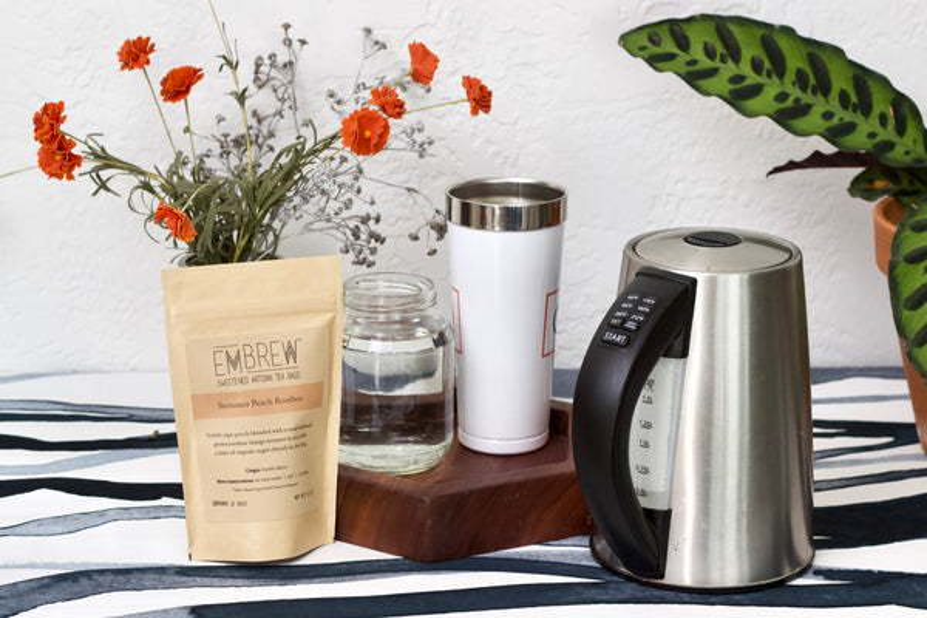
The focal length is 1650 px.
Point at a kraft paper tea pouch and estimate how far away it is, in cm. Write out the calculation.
Position in the image: (255, 405)
Opposite edges: (255, 263), (258, 560)
Span in pixels = sqrt((258 - 255)**2 + (560 - 263)**2) = 297 px
True span ~ 20.6 cm
Depth = focal length * true span / span in pixels = 1650 * 20.6 / 297 = 114.4 cm
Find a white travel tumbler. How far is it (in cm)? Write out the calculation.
Position in the image: (505, 308)
Opposite edges: (502, 453), (505, 178)
Span in pixels = sqrt((505 - 502)**2 + (453 - 178)**2) = 275 px
True span ~ 20.0 cm
Depth = focal length * true span / span in pixels = 1650 * 20.0 / 275 = 120.0 cm
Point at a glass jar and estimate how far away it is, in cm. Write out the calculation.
Position in the image: (394, 376)
Opposite edges: (391, 272), (397, 473)
Span in pixels = sqrt((397 - 391)**2 + (473 - 272)**2) = 201 px
True span ~ 14.7 cm
Depth = focal length * true span / span in pixels = 1650 * 14.7 / 201 = 120.7 cm
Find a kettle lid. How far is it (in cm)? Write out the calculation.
Position in the image: (713, 249)
Opposite edges: (628, 246), (799, 252)
Span in pixels = sqrt((799 - 628)**2 + (252 - 246)**2) = 171 px
True span ~ 11.5 cm
Depth = focal length * true span / span in pixels = 1650 * 11.5 / 171 = 111.0 cm
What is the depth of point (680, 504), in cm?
110.1
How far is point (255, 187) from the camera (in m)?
1.243
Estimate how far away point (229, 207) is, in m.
1.210
